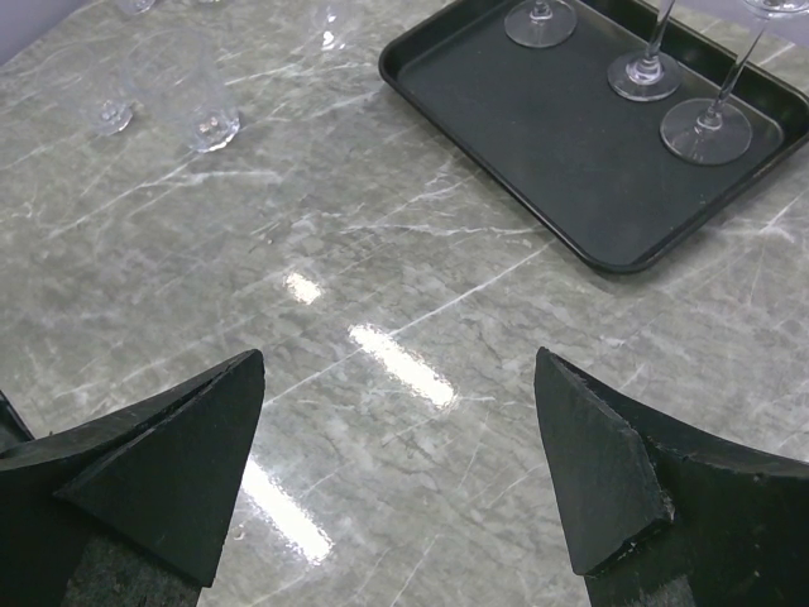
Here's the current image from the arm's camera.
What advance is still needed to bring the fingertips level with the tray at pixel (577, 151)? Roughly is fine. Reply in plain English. The forward offset of the tray at pixel (577, 151) from the gripper's fingertips along the gripper's pointing direction is 31 cm.
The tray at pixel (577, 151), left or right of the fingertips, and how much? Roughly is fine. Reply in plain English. Taken left-right from the claw, the tray at pixel (577, 151) is located 15 cm right.
